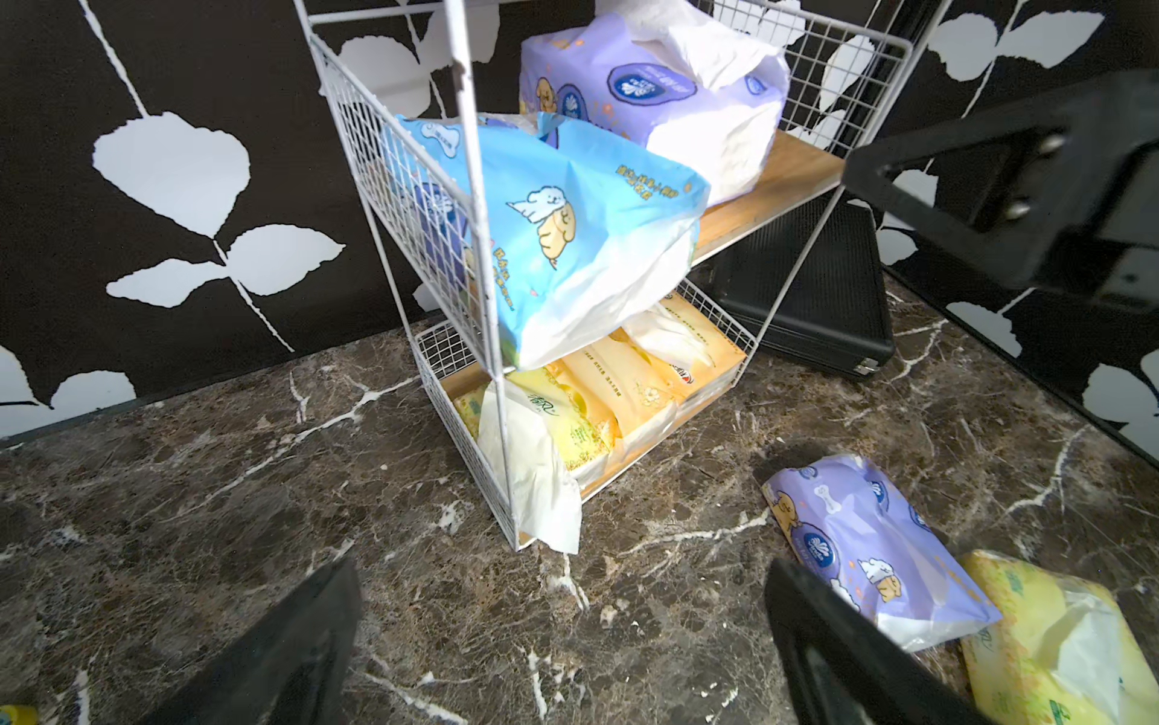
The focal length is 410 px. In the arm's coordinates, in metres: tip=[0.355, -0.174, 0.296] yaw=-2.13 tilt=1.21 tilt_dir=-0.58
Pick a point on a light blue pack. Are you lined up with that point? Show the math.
Light blue pack: at (593, 207)
Spot straight below the gripper: (549, 693)
Gap right in the image ≈ 0.009 m
Gap up in the image ≈ 0.116 m
Image right, in the arm's axes = (cos(yaw), sin(yaw)) = (cos(-2.13), sin(-2.13)) = (-0.531, -0.848)
Image up, in the arm's axes = (-sin(yaw), cos(yaw)) = (0.848, -0.531)
Move = gap right × image right + gap up × image up = 0.009 × (-0.531, -0.848) + 0.116 × (0.848, -0.531) = (0.094, -0.069) m
Goal = tip + move = (0.355, -0.174) + (0.094, -0.069) = (0.449, -0.243) m
Length of the move = √(0.094² + (-0.069)²) = 0.117 m
Lined up (within 0.02 m)? 0.117 ≥ 0.02, so no
